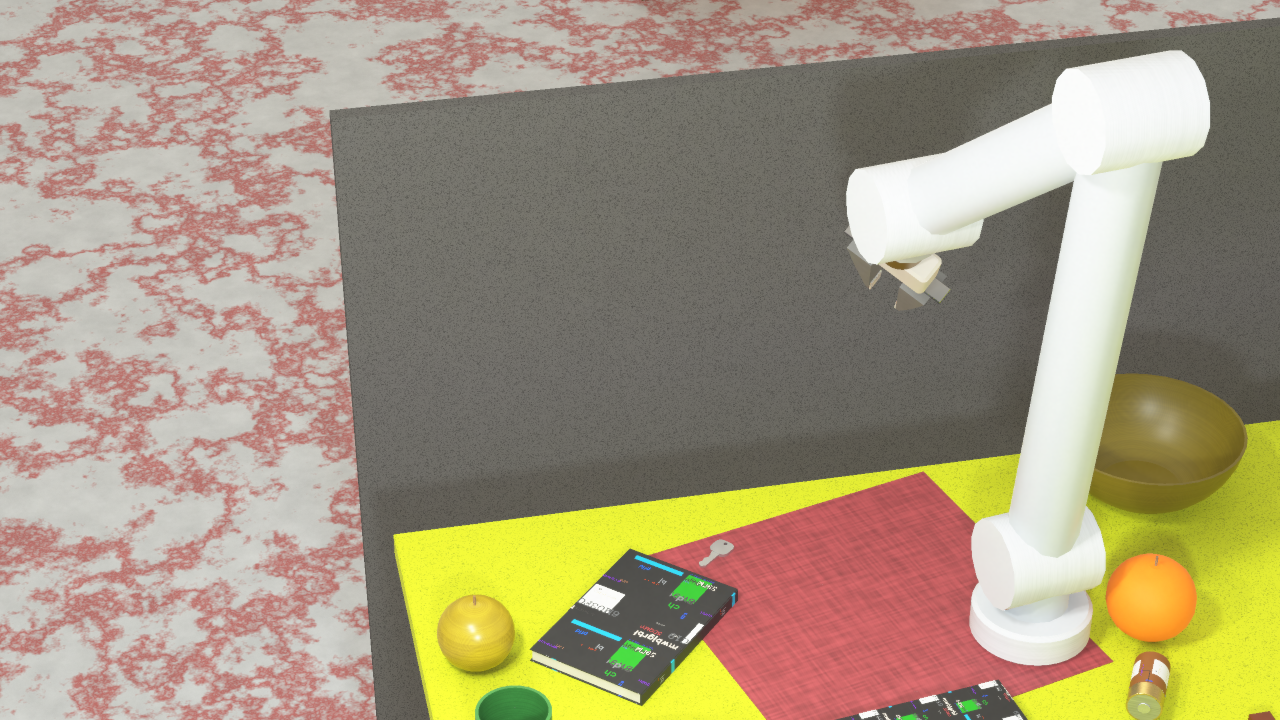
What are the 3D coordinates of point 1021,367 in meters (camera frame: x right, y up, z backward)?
(0.443, -0.009, -2.839)

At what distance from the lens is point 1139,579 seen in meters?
2.259

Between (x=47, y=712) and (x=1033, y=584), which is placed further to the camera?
(x=47, y=712)

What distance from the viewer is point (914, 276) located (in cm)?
230.0

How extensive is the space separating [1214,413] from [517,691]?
2.746 feet

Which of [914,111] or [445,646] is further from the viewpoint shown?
[914,111]

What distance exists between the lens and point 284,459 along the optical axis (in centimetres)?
408.4

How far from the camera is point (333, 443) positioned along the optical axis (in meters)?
4.122

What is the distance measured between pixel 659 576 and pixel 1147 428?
0.562 meters

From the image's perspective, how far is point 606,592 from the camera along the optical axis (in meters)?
2.333

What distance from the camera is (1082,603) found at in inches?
90.05

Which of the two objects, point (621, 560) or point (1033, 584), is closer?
point (1033, 584)

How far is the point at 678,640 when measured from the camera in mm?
2274

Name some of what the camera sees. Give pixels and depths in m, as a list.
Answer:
- bowl [1164, 445]: 2.537 m
- book [634, 626]: 2.291 m

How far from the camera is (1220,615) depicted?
7.640 ft

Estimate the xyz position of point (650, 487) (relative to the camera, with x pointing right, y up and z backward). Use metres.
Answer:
(0.012, -0.147, -2.819)

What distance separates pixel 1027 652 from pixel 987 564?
0.291ft

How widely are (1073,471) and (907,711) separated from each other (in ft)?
0.858
